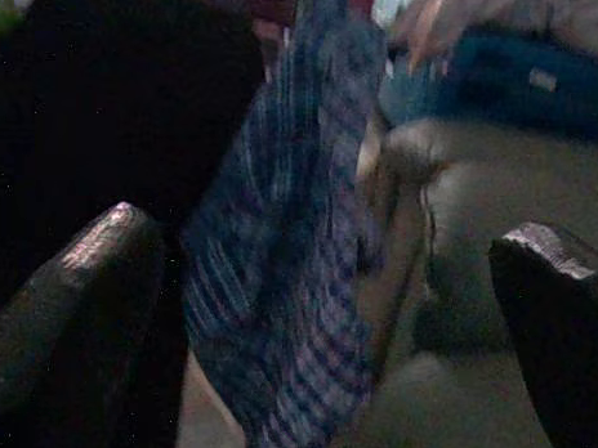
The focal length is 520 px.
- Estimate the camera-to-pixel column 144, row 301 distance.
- 0.090 meters.
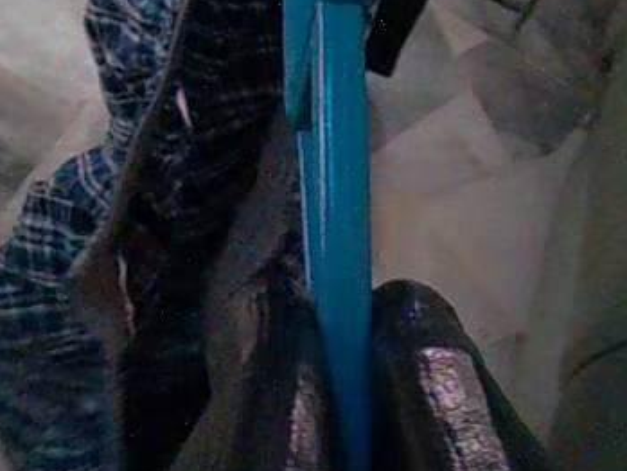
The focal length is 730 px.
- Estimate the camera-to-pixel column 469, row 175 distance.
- 1.075 meters.
